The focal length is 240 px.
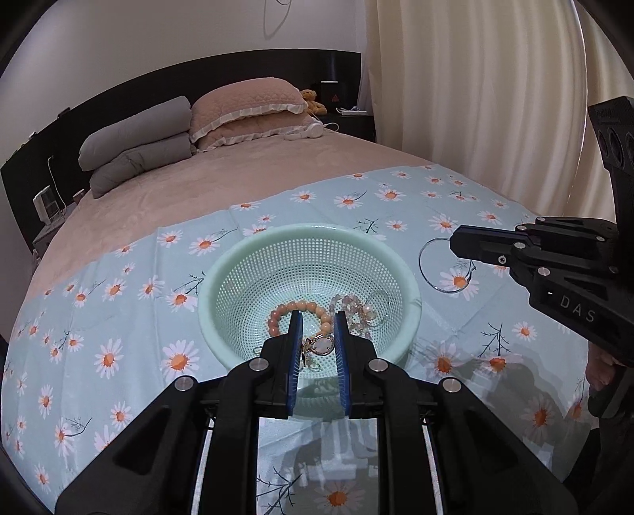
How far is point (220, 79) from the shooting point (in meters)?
1.162

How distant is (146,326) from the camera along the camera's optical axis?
26.3cm

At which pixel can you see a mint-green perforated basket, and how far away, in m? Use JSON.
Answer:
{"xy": [204, 295], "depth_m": 0.210}

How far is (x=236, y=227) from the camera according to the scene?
1.455 ft

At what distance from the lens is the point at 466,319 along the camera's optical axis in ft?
0.862

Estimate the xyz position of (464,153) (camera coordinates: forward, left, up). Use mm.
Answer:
(1037, -784, 553)

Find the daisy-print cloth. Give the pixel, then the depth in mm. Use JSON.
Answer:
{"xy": [119, 317], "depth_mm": 274}

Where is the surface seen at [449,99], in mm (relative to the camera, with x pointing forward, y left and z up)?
(944, -699, 833)

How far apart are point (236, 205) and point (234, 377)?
1.627 ft

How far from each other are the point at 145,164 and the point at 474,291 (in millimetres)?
1326

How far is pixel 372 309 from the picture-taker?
0.279 m

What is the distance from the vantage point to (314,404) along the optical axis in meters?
0.201

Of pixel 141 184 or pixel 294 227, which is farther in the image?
pixel 141 184

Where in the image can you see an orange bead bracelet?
(305, 306)

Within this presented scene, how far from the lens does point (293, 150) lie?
884 mm

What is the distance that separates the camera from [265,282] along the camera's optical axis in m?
0.309

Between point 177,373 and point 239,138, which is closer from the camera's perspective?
point 177,373

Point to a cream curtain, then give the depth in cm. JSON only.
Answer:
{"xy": [476, 99], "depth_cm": 80.4}

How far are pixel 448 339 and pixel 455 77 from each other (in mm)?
1298

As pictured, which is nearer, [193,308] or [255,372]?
[255,372]

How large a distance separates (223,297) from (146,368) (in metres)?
0.141

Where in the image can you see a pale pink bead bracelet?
(353, 303)

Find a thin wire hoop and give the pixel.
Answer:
(423,262)
